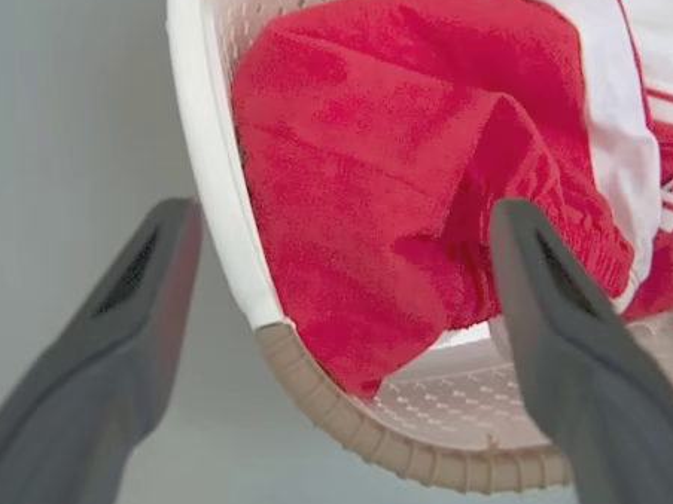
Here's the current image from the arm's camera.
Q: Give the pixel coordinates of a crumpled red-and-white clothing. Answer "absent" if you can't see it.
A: 413,116
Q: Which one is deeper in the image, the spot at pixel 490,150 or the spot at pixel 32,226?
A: spot at pixel 32,226
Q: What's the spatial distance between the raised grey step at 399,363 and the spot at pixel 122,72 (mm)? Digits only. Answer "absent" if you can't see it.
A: absent
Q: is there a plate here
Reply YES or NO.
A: NO
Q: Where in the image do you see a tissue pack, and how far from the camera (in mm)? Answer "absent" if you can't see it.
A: absent
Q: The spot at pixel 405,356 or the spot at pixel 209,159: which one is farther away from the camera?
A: spot at pixel 405,356
